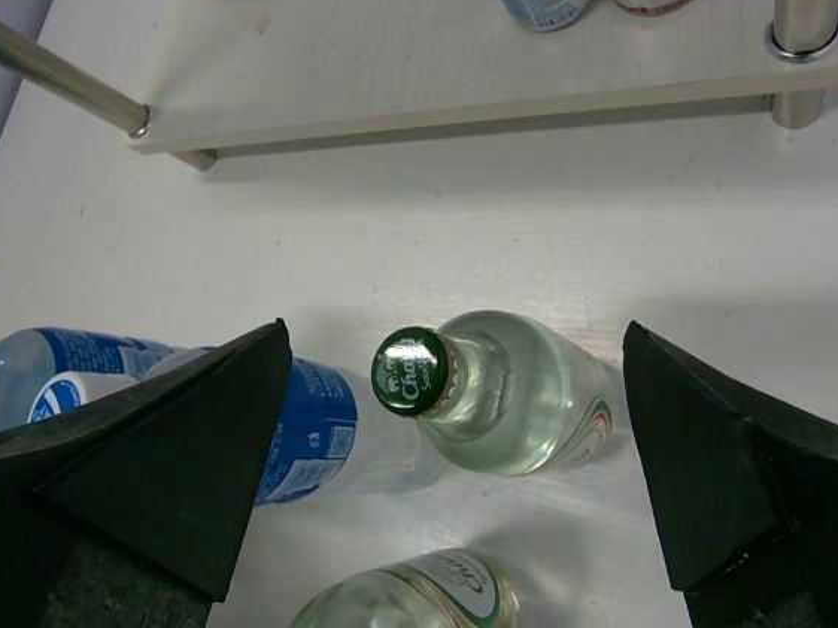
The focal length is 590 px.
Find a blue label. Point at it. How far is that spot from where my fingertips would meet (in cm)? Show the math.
Where the fingertips would meet: at (453, 340), depth: about 14.9 cm
Blue label: at (315, 434), depth: about 23.8 cm
Ahead = object depth - fingertip depth = 23.8 - 14.9 = 8.9 cm
Right of the fingertips: about -5.9 cm
Down from the fingertips: about 5.0 cm
Straight-line distance = sqrt(ahead^2 + right^2 + down^2) = sqrt(8.9^2 + (-5.9)^2 + 5.0^2) = 11.8 cm
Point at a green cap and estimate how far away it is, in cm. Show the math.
Position in the image: (410, 363)
Edge pixels: (410, 327), (410, 415)
Span in the image = 415 - 327 = 88 px
Actual span: about 2.6 cm
Depth = focal length * actual span / span in the image = 590 * 2.6 / 88 = 17.4 cm
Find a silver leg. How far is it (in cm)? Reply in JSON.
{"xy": [9, 49], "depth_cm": 37.3}
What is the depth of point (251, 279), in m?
0.452
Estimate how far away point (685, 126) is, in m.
0.337
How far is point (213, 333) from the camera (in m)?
0.453
